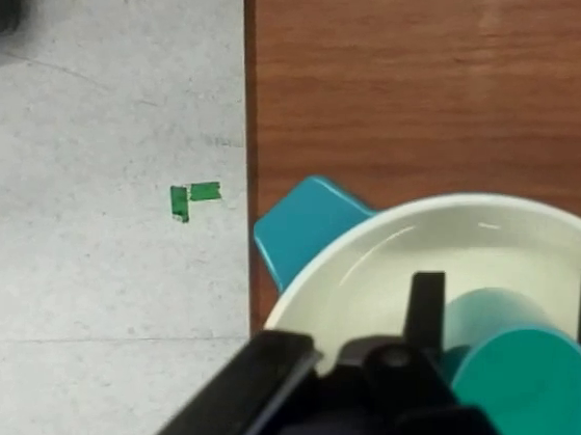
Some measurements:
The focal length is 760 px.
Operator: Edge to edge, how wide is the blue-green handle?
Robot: 18mm
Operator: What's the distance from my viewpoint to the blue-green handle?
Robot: 214mm
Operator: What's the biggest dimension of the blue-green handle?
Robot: 31mm
